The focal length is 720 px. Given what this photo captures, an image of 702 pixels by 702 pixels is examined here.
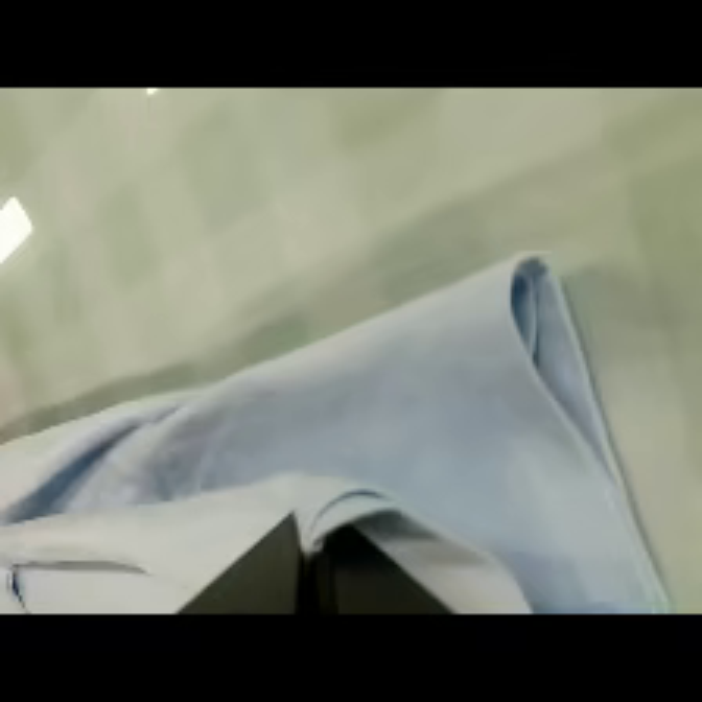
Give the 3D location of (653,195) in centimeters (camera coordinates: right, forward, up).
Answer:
(7.6, 15.7, 4.2)

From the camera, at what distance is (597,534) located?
189 mm

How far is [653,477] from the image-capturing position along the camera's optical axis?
6.93 inches

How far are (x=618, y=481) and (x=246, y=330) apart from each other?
0.144 m

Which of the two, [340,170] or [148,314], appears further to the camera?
[148,314]

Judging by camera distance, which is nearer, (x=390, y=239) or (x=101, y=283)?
(x=390, y=239)

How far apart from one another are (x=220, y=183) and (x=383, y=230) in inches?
3.01

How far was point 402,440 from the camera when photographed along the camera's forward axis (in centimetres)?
22.5

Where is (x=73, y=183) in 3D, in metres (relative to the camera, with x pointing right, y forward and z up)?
(-0.107, 0.334, 0.096)

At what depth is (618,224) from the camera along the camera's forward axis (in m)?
0.164

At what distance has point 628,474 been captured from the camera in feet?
0.592

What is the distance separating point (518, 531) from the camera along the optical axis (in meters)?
0.205

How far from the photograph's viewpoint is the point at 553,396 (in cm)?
18.8

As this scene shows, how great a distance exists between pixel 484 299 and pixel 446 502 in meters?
0.066

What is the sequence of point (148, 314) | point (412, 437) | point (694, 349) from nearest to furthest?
point (694, 349) < point (412, 437) < point (148, 314)

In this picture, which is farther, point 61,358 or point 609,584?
point 61,358

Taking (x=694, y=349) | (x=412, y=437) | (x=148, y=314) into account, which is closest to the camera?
(x=694, y=349)

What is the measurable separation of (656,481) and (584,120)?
87 millimetres

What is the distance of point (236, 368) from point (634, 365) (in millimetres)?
155

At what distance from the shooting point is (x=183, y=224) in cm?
28.3

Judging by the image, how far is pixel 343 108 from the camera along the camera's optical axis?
21.0 centimetres

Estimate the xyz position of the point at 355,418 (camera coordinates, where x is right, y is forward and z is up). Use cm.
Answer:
(1.7, 23.4, -0.9)

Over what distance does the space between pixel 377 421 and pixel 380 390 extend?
1.1 centimetres
